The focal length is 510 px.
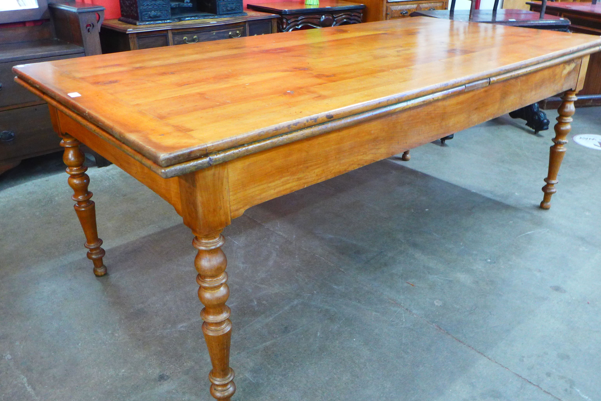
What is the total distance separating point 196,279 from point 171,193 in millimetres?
248

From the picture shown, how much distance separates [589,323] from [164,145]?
5.40 ft

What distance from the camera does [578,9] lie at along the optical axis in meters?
3.88

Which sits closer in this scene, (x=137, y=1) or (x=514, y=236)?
(x=514, y=236)

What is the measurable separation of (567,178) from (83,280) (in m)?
2.69

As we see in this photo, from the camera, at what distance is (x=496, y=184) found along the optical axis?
2.94 meters

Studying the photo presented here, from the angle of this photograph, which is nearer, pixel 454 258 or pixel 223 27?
pixel 454 258

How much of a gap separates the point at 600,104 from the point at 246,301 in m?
4.00

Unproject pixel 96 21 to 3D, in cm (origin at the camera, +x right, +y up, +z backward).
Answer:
(-113, 100, -288)

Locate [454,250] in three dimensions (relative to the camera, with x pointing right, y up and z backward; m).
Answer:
(0.70, -0.23, -2.28)

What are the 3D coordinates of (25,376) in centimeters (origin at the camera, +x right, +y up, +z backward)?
(-87, -56, -161)

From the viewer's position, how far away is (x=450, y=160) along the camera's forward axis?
3265 mm

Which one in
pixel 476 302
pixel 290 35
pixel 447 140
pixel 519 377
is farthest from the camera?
pixel 447 140

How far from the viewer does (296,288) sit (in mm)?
2016

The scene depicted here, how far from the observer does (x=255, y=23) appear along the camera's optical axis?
145 inches

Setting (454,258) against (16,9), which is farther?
(16,9)

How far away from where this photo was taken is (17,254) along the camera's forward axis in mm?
2253

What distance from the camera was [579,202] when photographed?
8.93 ft

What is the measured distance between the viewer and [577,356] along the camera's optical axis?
5.51 feet

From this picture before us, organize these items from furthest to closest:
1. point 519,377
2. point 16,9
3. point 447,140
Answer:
point 447,140, point 16,9, point 519,377

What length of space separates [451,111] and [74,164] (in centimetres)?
133

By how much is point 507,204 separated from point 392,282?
1023mm

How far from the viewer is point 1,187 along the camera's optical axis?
2.89 m
